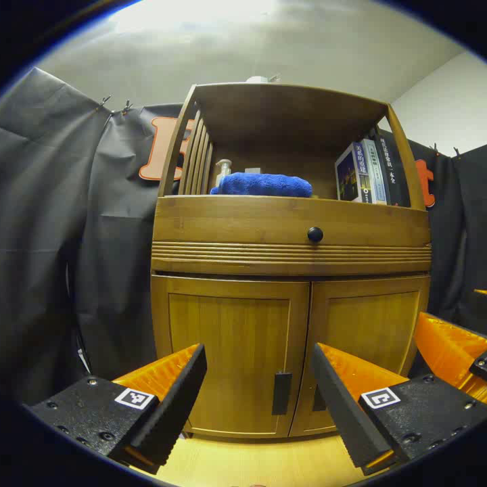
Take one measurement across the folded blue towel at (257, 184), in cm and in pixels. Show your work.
Real size ≈ 16.8 cm
Edge pixels: (220, 183), (311, 186)
Apparent size = √((311 − 220)² + (186 − 183)²) = 91 px
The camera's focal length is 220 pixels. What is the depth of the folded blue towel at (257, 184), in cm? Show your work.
Distance = focal length × real size / apparent size = 220 × 16.8 / 91 = 40.6 cm
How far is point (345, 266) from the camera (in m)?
0.335
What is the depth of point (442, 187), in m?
0.690
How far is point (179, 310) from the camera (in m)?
0.323
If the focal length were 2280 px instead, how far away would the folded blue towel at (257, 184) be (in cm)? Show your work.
Distance = focal length × real size / apparent size = 2280 × 16.8 / 91 = 420.9 cm
